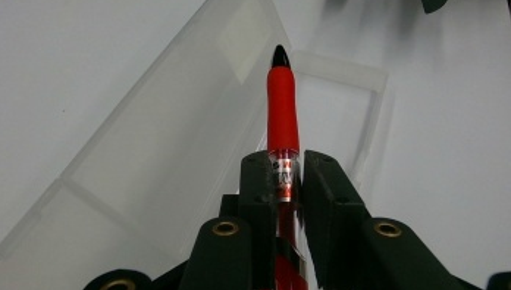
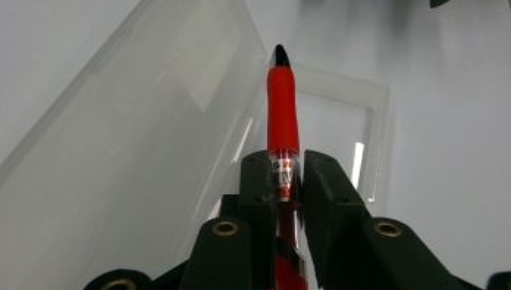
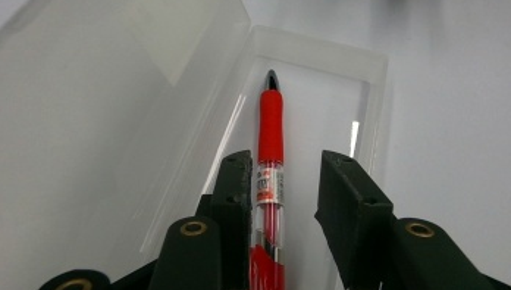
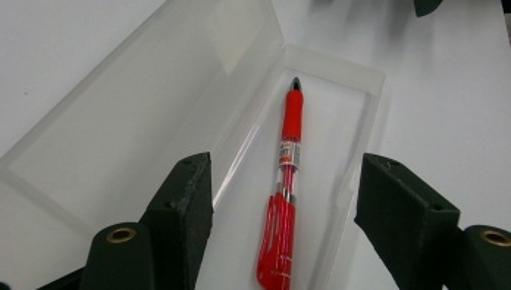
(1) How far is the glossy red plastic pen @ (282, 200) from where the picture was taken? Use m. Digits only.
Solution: 0.166
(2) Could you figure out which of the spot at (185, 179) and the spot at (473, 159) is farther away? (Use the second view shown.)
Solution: spot at (473, 159)
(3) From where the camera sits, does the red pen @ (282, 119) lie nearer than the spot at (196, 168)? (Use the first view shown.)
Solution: yes
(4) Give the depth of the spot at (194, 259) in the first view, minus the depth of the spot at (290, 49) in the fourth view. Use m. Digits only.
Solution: -0.188
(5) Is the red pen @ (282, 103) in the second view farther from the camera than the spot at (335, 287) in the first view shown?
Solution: yes
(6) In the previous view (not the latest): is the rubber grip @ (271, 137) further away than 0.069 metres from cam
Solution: yes
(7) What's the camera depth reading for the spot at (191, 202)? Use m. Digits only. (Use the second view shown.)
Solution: 0.159
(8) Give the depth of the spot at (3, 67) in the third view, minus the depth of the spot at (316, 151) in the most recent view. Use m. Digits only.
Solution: -0.122
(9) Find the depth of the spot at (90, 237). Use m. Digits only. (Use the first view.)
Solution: 0.118
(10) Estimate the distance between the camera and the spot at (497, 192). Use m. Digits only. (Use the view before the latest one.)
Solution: 0.147
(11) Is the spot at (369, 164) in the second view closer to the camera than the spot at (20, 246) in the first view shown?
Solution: no
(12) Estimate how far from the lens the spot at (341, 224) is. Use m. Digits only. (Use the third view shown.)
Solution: 0.082
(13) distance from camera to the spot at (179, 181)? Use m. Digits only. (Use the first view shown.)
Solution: 0.159
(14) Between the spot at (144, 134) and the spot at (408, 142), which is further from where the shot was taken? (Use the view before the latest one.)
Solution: spot at (408, 142)
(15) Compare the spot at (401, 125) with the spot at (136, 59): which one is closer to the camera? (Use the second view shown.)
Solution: spot at (136, 59)
